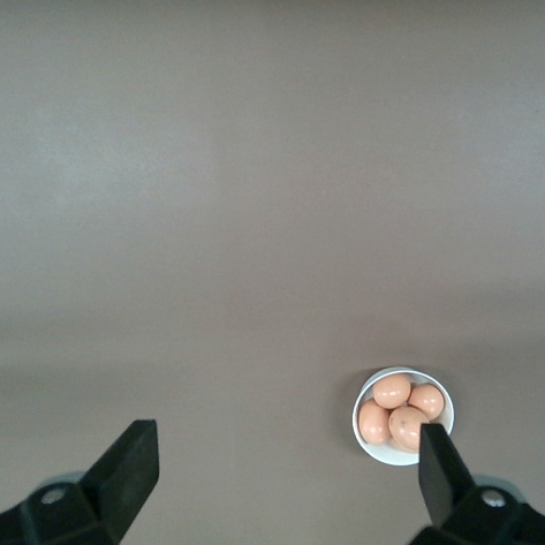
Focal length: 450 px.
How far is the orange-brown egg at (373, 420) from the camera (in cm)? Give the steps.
Real span ≈ 4.9 cm
Opposite edges: (372, 400), (375, 444)
Apparent span = √((375 − 372)² + (444 − 400)²) = 44 px
Distance = focal length × real span / apparent span = 450 × 4.9 / 44 = 50.1 cm
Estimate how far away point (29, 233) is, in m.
0.528
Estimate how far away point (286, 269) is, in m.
0.539
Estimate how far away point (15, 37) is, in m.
0.498
